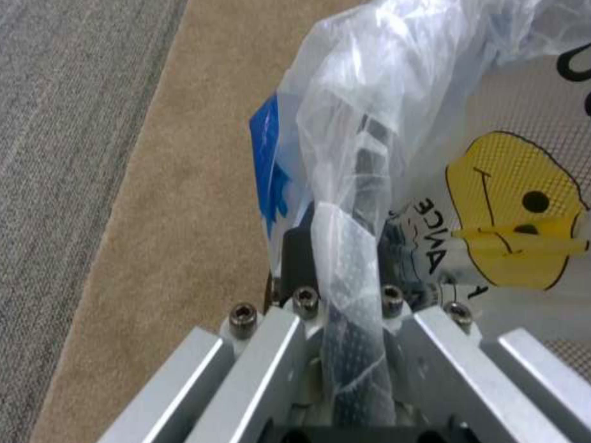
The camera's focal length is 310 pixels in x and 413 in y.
- Distance of the spot at pixel (477, 222) from the lens?
- 233 mm
- farther from camera: the spot at pixel (159, 275) or the spot at pixel (567, 187)?
- the spot at pixel (159, 275)
- How much distance separates the camera from the spot at pixel (55, 161)?
- 449 mm
- What is the true 3D distance from the spot at pixel (574, 269) to the spot at pixel (540, 306)?
- 28 mm
- I need the actual distance from the spot at pixel (153, 34) to the spot at pixel (477, 222), not the on-screen one.
- 590 mm
- From the camera, how far is the spot at pixel (540, 306)?
- 208 mm
- If you measured straight from the spot at pixel (567, 187) to the spot at pixel (159, 275) with a ruler, what would you get?
- 423 mm
- How far away from the viewer does the spot at pixel (574, 269) sit?
- 191 mm
